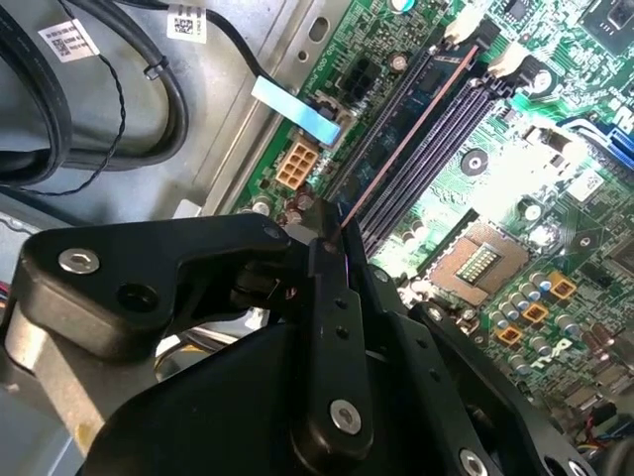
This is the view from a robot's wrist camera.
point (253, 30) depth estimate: 16cm.
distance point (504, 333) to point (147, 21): 22cm.
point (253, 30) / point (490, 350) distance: 21cm.
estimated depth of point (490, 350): 23cm.
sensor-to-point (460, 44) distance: 14cm.
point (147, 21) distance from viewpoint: 15cm.
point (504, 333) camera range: 21cm.
